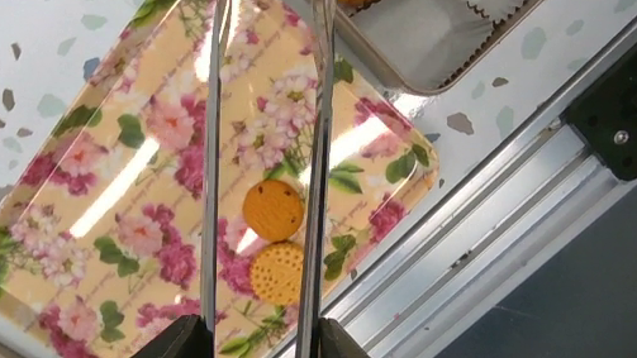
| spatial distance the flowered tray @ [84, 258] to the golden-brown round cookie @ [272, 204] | 14.6 centimetres |
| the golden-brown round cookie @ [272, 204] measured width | 4.3 centimetres |
